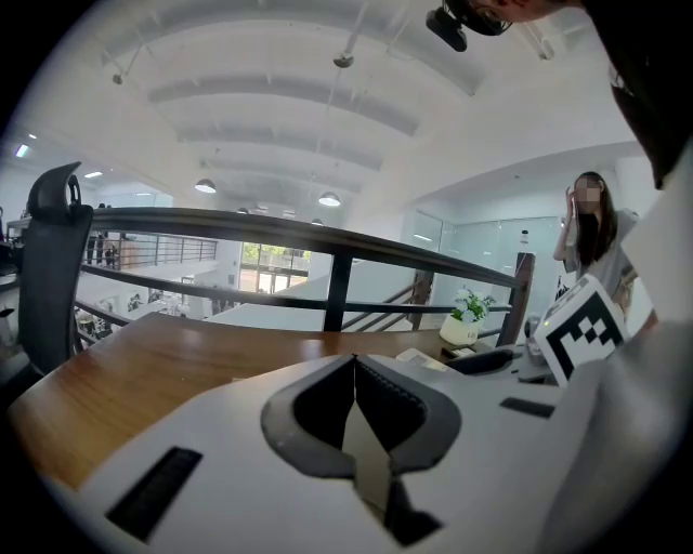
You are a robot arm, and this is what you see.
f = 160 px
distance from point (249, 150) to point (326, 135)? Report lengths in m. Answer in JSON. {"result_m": 2.20}
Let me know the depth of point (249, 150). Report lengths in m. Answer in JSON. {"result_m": 3.40}
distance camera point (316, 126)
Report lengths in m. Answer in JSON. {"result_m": 2.76}
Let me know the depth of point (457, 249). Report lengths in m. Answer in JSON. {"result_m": 3.75}
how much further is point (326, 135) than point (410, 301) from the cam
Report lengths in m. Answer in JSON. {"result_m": 0.53}
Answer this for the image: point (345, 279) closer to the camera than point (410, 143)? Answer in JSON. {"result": true}
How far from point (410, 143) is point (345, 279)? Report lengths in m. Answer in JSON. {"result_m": 3.75}
